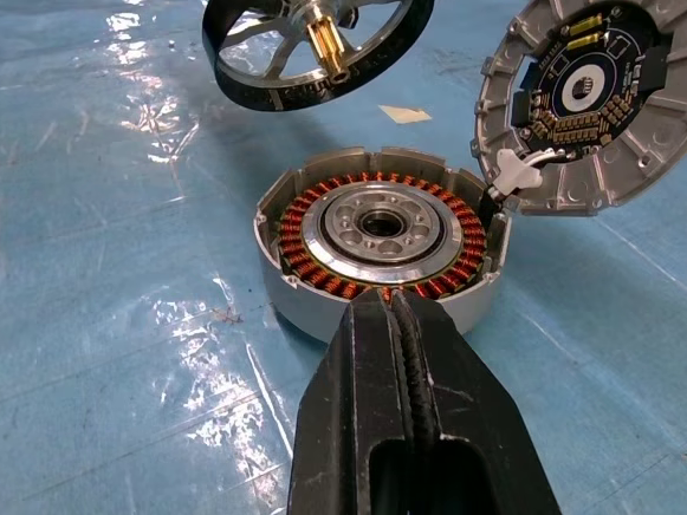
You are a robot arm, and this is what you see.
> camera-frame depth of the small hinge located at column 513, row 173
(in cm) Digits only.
17.2
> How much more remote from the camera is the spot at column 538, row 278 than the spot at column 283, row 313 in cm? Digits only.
3.5
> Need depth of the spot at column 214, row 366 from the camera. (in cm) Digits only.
16.1
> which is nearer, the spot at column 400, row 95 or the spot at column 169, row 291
spot at column 169, row 291
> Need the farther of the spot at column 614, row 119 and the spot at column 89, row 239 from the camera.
spot at column 89, row 239
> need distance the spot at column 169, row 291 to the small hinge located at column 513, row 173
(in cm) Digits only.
14.0
